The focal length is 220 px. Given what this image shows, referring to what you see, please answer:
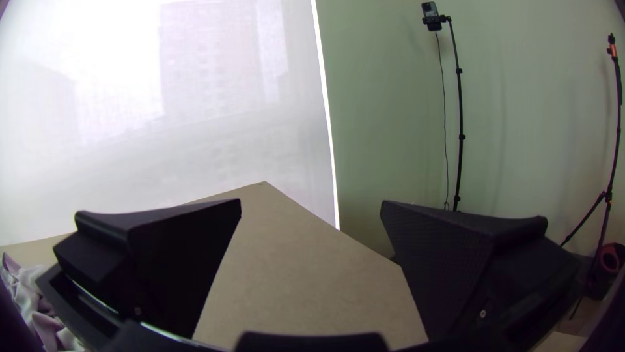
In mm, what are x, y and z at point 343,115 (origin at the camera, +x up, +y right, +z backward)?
(116, 112, -778)

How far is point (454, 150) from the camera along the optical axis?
111.2 centimetres

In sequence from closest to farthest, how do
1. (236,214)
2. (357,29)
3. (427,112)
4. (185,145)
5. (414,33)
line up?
(236,214) < (185,145) < (357,29) < (414,33) < (427,112)

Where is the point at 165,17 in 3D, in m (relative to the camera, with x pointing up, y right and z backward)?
(0.354, -0.393, -0.430)

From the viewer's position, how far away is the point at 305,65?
685mm

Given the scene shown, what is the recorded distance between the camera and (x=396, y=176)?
99.5 centimetres

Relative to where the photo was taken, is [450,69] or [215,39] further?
[450,69]

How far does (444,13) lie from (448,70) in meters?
0.344

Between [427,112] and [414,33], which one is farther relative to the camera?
[427,112]

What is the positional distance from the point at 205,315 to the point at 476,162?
1.348 m

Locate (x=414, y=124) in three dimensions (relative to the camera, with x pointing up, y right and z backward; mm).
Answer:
(122, 514, -1033)

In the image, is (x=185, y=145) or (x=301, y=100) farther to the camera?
(x=301, y=100)

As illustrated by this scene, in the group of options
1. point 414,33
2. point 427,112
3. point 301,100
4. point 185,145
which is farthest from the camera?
point 427,112

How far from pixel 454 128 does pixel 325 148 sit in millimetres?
867

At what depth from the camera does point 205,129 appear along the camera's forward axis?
0.542m

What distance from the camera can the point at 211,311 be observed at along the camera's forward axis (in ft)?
0.603

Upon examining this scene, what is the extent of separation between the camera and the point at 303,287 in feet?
0.739

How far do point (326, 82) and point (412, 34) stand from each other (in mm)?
663

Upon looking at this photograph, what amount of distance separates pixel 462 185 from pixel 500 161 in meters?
0.279

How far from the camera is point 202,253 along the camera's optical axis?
0.226ft

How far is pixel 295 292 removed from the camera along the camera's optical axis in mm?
218

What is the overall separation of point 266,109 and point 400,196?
2.576 feet

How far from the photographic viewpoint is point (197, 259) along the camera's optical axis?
65 millimetres
